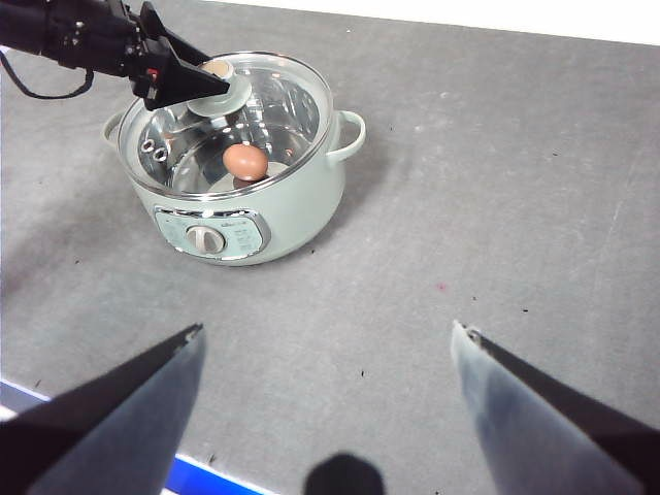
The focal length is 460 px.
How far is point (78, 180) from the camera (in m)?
0.663
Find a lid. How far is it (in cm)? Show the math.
Location: (172, 146)
Edges: (132, 176), (324, 80)
Size in the image = sqrt((324 - 132)^2 + (176 - 80)^2) = 215 px
Real size ≈ 23.1 cm
Distance = focal length * real size / size in the image = 460 * 23.1 / 215 = 49.4 cm
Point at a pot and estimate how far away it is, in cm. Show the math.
Location: (219, 219)
Edges: (149, 213), (332, 107)
Size in the image = sqrt((332 - 149)^2 + (213 - 107)^2) = 211 px
Real size ≈ 22.4 cm
Distance = focal length * real size / size in the image = 460 * 22.4 / 211 = 48.8 cm
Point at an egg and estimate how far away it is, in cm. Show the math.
Location: (245, 162)
Edges: (224, 162), (267, 162)
Size in the image = 267 - 224 = 43 px
Real size ≈ 4.9 cm
Distance = focal length * real size / size in the image = 460 * 4.9 / 43 = 52.4 cm
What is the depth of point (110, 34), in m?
0.390
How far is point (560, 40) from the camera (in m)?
0.747
